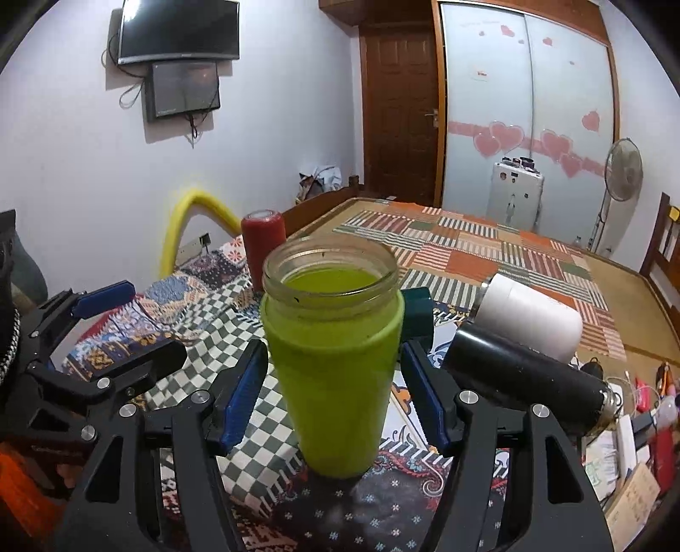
Is the patchwork cloth at (276, 429) in excess of 0.09 metres from the lens?
=> Yes.
Say whether the green cup at (332, 369) is located less than 0.04 metres from the camera that shot this.
=> No.
In terms of distance from the camera, does the point at (504, 393) exceed the point at (363, 147)?
=> No.
Which is nearer to us in this shot, the point at (138, 329) or the point at (431, 167)?
=> The point at (138, 329) is closer.
Which of the two, the point at (429, 172) or the point at (118, 199), is further from the camera?
=> That's the point at (429, 172).
